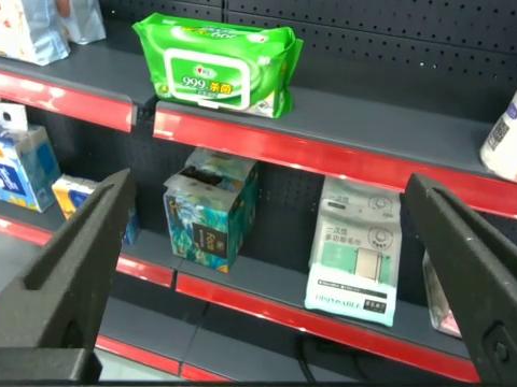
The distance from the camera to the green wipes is 16.7 inches.
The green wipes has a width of 4.2 inches.
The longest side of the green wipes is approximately 7.5 inches.
